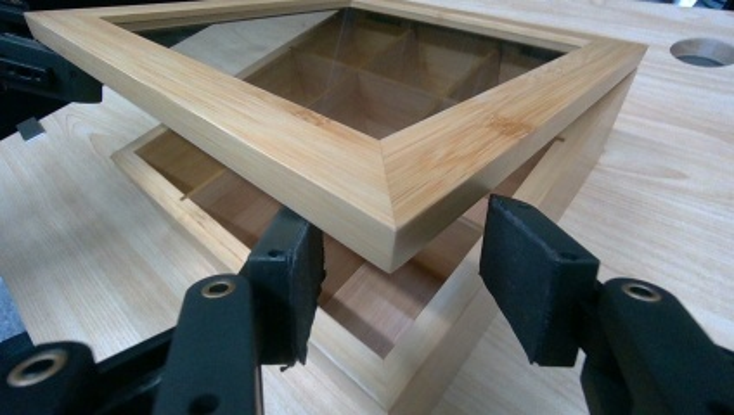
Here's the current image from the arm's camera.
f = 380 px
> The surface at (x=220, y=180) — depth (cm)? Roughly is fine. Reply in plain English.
That's 21 centimetres.
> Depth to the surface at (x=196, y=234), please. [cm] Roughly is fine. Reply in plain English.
About 18 centimetres.
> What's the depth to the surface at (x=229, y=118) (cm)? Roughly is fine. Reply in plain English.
Roughly 10 centimetres from the viewpoint.
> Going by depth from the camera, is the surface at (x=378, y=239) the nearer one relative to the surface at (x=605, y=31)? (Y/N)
Y.
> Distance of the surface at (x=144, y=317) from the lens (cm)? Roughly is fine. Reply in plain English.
I'd estimate 24 centimetres.
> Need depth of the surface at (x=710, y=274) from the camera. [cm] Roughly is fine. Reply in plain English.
It's about 21 centimetres away.
